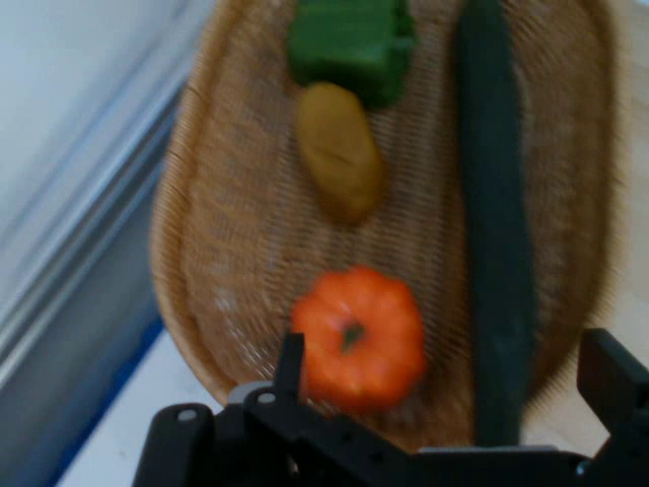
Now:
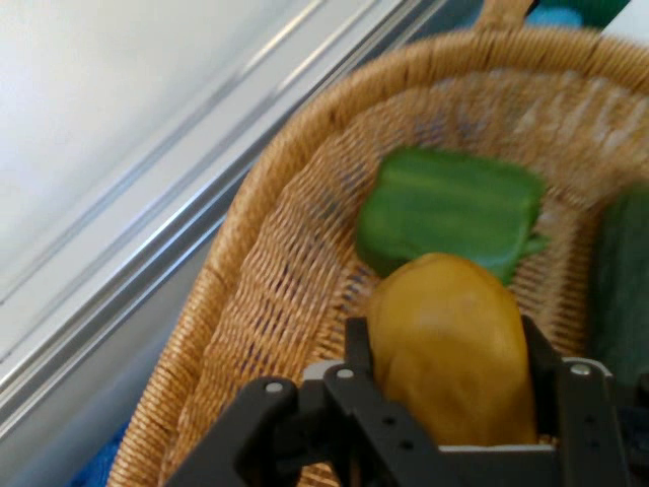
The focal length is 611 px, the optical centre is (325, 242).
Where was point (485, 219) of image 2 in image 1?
[366, 21]
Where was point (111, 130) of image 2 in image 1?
[101, 51]
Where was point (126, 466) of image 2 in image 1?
[157, 216]
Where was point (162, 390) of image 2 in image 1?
[172, 170]
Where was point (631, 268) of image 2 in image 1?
[473, 39]
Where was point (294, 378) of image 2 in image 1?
[265, 175]
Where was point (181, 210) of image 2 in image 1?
[165, 96]
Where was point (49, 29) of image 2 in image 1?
out of view
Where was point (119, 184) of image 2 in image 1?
[115, 87]
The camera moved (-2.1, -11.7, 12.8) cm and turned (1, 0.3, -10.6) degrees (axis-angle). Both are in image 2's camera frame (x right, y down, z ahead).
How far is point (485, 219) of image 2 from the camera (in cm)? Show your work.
Match in image 1: (366, 21)
Lens distortion: small
With the camera's turn undone = (366, 21) rotated by (-1, -0.3, 10.6) degrees = (401, 44)
Parallax in y = 44 - 219 = -175 px
Pixels from centre = 44 - 242 = -198 px
Depth = (focal length × move down - pixels from centre × move ahead) / parallax = (611 × (-11.7) - (-198) × 12.8) / (-175) = (-7148.7 - (-2534.4)) / (-175) = -4614.3 / (-175) = 26.4 cm
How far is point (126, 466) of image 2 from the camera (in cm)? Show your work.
Match in image 1: (157, 216)
Lens distortion: small
With the camera's turn undone = (157, 216) rotated by (-1, -0.3, 10.6) degrees = (160, 196)
Parallax in y = 196 - 466 = -270 px
Pixels from centre = 196 - 242 = -46 px
Depth = (focal length × move down - pixels from centre × move ahead) / parallax = (611 × (-11.7) - (-46) × 12.8) / (-270) = (-7148.7 - (-588.8)) / (-270) = -6559.9 / (-270) = 24.3 cm
